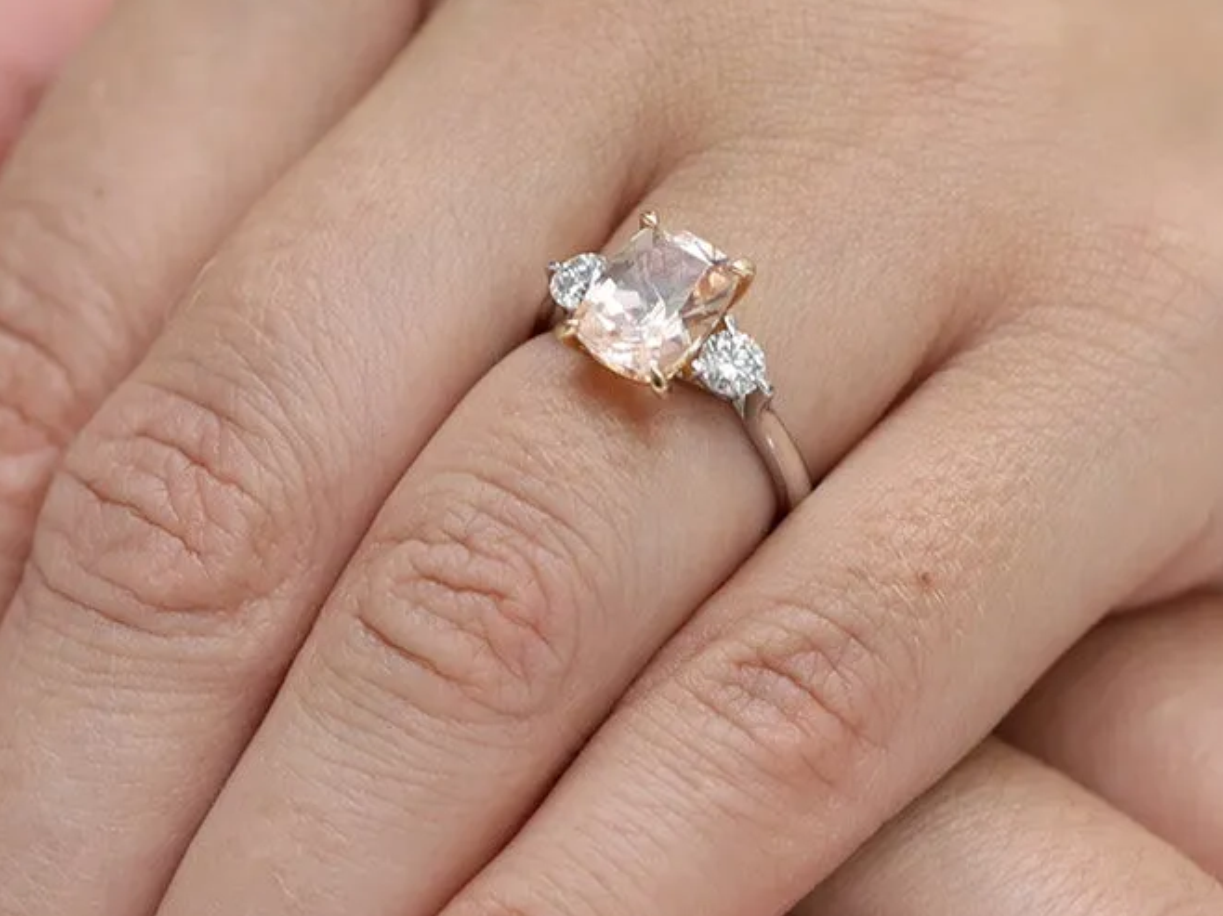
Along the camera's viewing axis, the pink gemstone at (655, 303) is 24 cm out.
